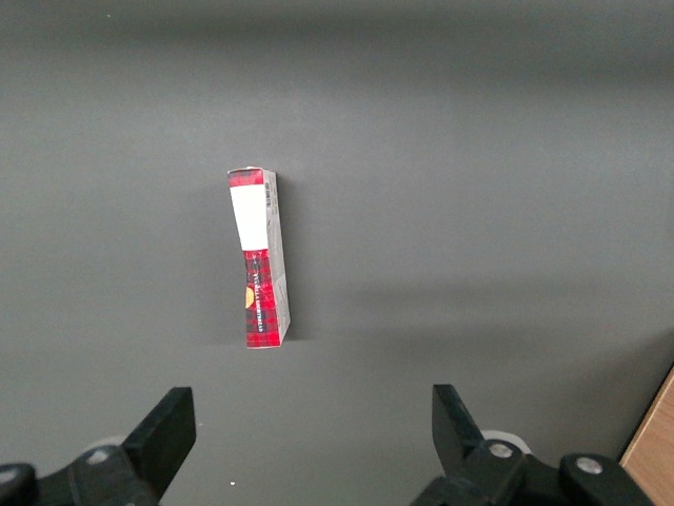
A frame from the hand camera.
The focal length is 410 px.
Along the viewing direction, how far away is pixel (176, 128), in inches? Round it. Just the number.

20

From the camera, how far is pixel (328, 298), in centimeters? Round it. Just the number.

55

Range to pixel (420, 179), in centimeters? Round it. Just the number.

52

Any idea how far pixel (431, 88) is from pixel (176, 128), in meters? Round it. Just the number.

0.32

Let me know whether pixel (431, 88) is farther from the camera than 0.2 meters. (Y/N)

Y

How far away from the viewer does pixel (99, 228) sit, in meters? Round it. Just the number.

0.53

